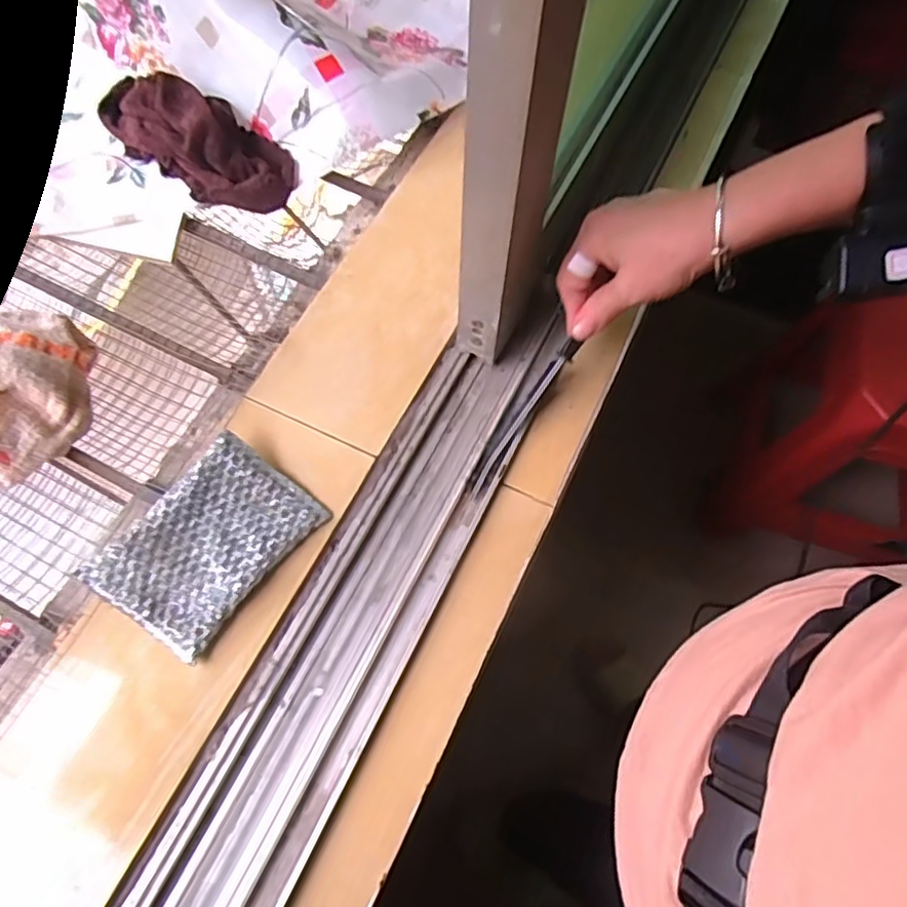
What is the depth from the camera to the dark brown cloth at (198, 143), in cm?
55.2
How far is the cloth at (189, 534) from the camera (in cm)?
41.8
